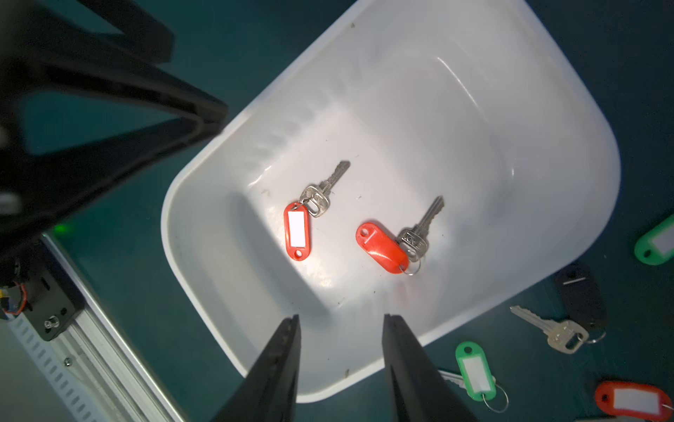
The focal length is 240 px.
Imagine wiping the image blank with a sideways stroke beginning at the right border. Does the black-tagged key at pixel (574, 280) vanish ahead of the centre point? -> Yes
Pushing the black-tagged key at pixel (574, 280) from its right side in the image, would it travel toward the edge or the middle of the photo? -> The middle
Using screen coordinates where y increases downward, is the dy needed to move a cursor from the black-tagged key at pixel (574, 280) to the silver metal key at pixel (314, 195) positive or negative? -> Negative
